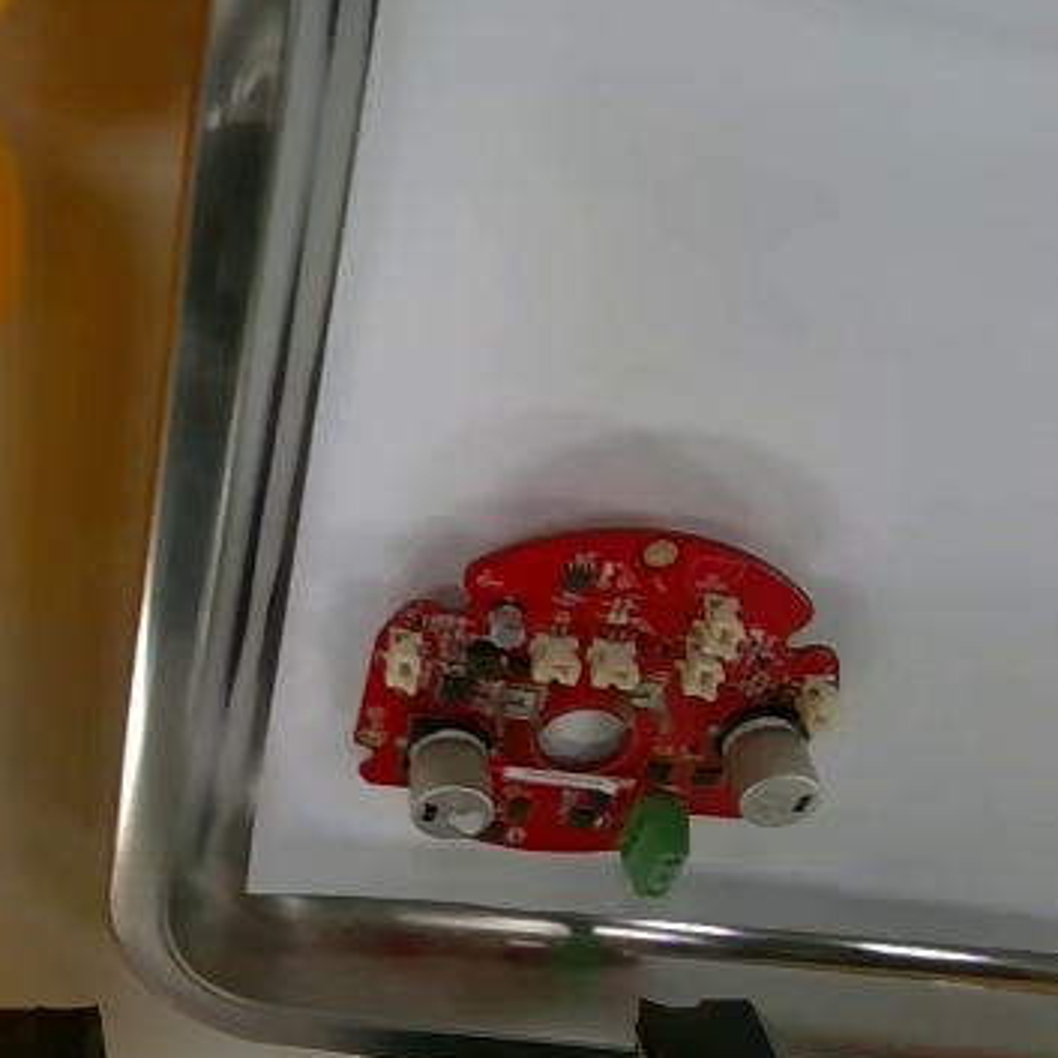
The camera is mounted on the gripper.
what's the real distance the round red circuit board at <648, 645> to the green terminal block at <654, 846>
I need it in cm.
Taking depth into account, the round red circuit board at <648, 645> and the green terminal block at <654, 846> are 4.8 cm apart.
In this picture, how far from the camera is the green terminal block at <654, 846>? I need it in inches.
Seen from the camera, the green terminal block at <654, 846> lies at a depth of 9.4 in.
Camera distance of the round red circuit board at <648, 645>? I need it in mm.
Relative to the camera, the round red circuit board at <648, 645> sits at a depth of 219 mm.
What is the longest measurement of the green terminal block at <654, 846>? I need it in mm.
In the real world, the longest dimension of the green terminal block at <654, 846> is about 22 mm.
